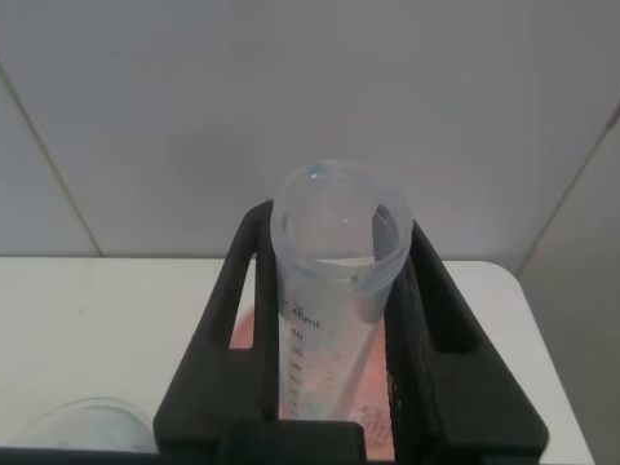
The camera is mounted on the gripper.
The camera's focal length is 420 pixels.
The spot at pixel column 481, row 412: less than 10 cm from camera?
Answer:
yes
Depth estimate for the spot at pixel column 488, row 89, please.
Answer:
about 27.2 cm
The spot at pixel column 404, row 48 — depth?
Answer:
about 25.1 cm
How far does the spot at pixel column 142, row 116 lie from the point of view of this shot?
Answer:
about 28.1 cm
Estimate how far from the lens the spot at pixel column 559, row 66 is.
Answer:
about 26.1 cm
